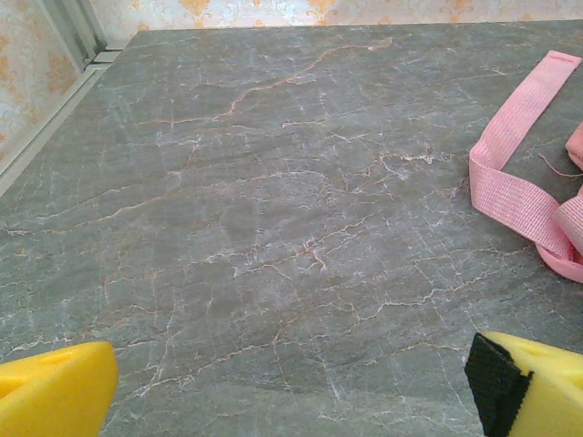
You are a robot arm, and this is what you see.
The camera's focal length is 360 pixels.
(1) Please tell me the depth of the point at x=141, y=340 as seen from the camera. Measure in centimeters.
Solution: 17.7 cm
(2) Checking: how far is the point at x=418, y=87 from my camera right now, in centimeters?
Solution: 30.1 cm
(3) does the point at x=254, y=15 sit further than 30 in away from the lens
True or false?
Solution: False
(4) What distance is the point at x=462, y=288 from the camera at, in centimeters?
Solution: 18.2 cm
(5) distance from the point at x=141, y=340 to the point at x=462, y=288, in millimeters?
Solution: 164 mm
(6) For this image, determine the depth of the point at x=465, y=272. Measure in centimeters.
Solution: 18.8 cm
